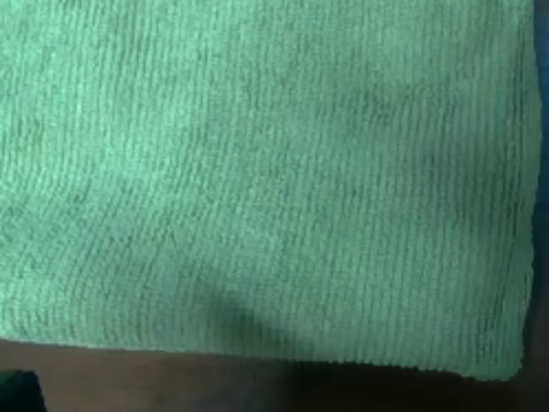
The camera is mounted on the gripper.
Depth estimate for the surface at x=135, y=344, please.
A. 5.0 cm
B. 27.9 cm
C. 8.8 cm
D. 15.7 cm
D.

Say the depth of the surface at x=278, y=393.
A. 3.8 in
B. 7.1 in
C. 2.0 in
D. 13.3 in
B.

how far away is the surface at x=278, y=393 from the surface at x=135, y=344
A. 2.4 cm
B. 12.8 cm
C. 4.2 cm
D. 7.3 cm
C.

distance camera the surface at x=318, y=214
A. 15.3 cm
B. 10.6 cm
A.

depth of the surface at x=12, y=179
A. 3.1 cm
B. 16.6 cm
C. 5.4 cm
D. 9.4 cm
B.

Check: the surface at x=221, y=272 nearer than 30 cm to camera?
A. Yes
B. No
A.

